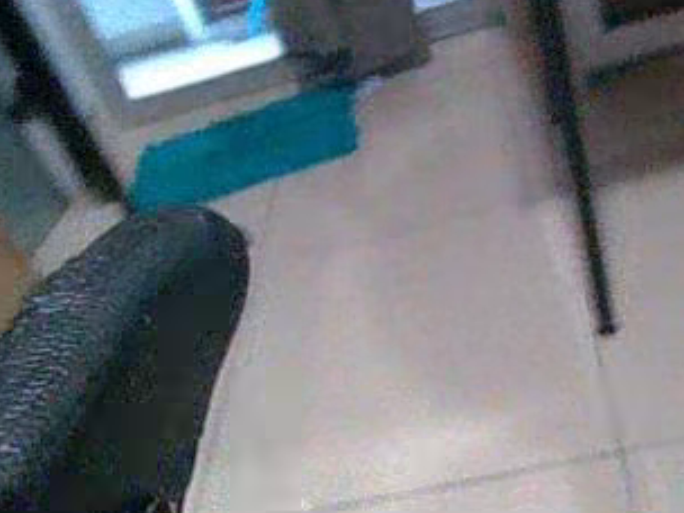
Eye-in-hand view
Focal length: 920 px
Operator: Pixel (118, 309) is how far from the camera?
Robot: 75 millimeters.
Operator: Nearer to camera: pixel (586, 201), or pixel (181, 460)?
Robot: Pixel (181, 460).
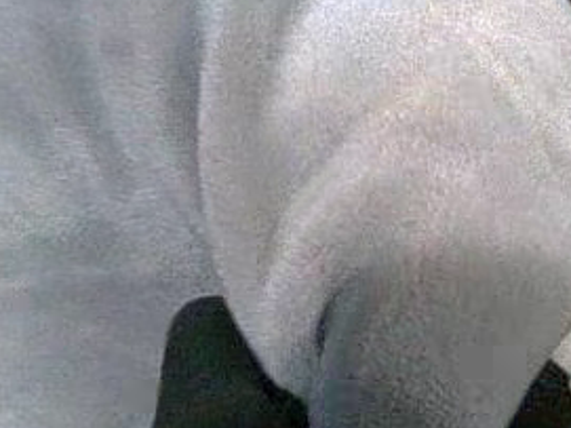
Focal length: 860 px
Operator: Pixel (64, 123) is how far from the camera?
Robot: 113 millimeters.
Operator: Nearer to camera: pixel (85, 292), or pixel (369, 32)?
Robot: Pixel (369, 32).
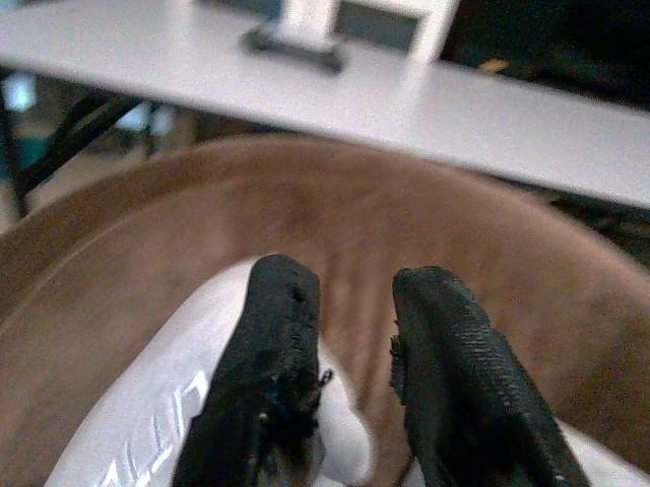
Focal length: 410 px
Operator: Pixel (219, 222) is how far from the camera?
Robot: 414 millimeters.
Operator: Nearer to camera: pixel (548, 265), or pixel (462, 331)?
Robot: Pixel (462, 331).
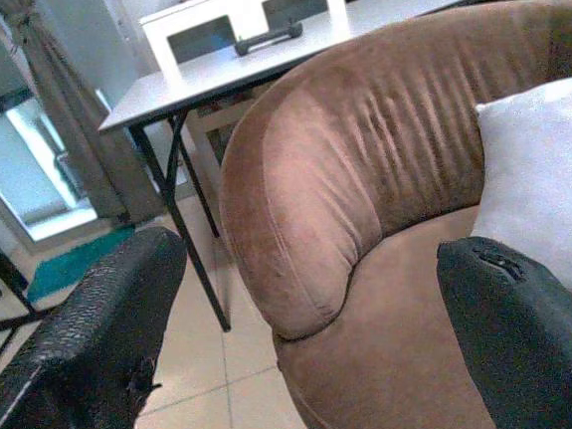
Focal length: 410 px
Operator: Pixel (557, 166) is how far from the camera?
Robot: 562 millimeters.
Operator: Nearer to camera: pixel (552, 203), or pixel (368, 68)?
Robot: Pixel (552, 203).
